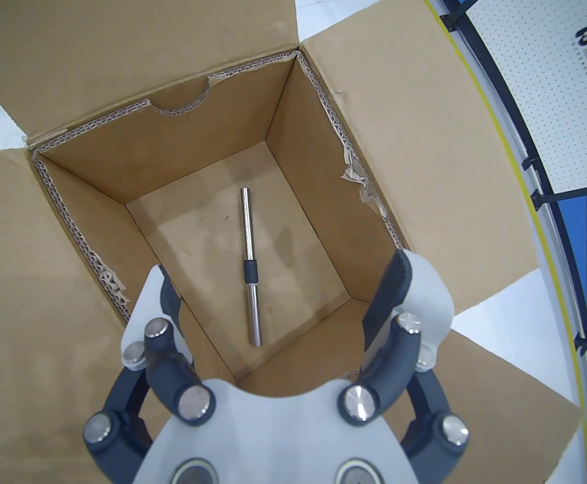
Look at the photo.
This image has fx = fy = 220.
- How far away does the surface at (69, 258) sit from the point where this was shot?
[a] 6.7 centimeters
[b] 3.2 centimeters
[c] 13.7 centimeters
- [c]
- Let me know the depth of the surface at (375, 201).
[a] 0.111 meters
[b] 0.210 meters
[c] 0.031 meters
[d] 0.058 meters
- [b]
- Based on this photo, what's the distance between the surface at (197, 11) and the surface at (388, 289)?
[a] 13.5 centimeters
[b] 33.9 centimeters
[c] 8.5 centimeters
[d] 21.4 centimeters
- [d]
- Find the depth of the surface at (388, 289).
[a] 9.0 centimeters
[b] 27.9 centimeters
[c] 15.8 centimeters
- [a]
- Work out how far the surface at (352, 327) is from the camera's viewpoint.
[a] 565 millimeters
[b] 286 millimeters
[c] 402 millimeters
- [b]
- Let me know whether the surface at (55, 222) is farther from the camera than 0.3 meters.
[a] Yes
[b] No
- [b]
